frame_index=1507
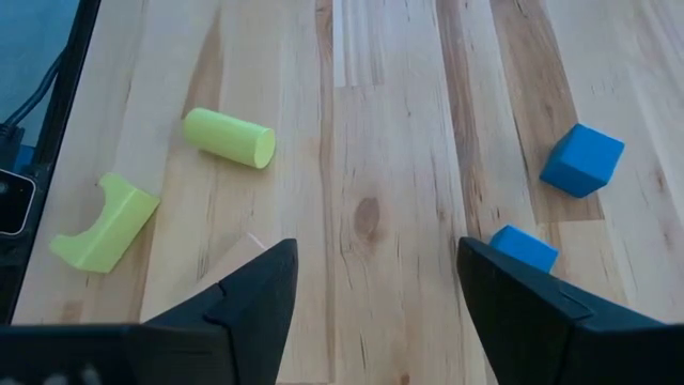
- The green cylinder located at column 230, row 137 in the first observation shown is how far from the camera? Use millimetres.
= 240
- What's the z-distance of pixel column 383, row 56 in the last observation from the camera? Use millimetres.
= 280
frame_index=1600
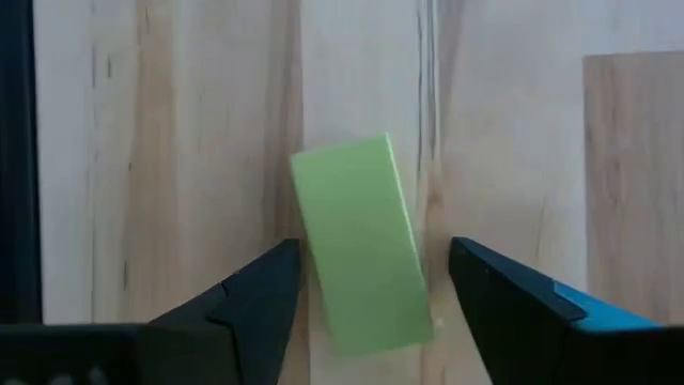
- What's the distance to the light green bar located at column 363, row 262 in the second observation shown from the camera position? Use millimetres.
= 93
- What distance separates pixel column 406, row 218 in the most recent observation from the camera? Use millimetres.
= 92
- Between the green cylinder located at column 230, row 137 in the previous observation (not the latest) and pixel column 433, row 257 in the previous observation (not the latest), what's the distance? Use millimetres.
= 159
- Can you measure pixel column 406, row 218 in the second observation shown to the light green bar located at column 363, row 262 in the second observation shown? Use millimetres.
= 16
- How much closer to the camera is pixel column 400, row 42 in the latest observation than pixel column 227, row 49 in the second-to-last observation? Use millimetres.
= 193
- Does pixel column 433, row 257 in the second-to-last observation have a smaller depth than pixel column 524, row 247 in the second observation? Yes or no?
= no
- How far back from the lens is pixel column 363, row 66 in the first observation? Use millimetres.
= 279
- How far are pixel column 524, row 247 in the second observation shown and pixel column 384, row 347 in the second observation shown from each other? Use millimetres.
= 51
